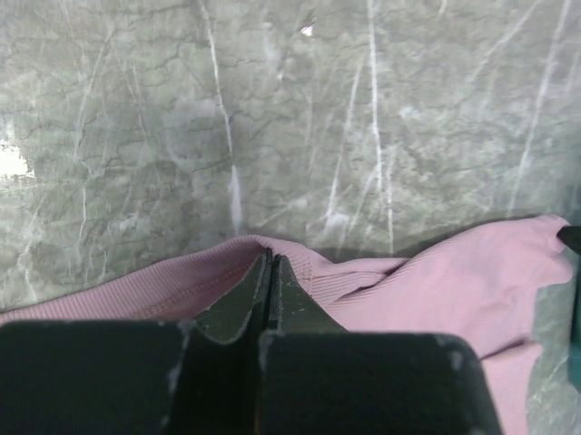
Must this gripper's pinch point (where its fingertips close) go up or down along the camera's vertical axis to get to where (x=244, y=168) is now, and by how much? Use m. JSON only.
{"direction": "up", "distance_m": 0.044}

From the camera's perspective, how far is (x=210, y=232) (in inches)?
6.91

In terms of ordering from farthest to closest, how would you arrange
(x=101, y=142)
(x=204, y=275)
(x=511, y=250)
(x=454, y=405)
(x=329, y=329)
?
(x=511, y=250), (x=204, y=275), (x=101, y=142), (x=329, y=329), (x=454, y=405)

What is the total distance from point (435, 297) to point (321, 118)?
6.32 inches

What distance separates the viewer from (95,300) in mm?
151

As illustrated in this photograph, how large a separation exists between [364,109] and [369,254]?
0.092 metres

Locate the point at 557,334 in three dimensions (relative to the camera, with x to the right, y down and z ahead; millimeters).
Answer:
(309, 133, 404)

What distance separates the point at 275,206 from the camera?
192mm

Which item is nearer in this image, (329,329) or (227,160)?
(329,329)

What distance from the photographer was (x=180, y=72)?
0.157 metres

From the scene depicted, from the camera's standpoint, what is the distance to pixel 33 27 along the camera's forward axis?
0.424 ft

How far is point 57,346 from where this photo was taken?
0.033 m

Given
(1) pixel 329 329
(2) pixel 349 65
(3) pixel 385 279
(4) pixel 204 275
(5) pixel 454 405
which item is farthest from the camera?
(3) pixel 385 279

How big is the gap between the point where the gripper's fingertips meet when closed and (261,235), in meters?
0.043

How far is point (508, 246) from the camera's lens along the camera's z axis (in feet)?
0.987

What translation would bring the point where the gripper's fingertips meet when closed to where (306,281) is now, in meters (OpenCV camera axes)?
(0.015, 0.016, 0.044)

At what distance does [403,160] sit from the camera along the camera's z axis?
0.236 metres

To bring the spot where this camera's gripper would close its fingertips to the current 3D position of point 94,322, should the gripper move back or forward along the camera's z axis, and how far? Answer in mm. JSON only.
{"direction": "back", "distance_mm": 114}

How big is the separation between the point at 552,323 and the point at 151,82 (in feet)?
1.513

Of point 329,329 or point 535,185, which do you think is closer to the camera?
point 329,329

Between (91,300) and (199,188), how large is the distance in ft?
0.221

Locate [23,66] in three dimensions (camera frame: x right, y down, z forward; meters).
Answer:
(-0.098, -0.056, 0.129)

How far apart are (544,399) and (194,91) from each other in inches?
19.65

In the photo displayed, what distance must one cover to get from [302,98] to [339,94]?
2.6cm

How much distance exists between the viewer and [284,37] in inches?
7.08

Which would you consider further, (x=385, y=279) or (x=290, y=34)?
(x=385, y=279)

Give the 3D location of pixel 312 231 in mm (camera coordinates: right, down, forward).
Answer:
(14, 7, 207)
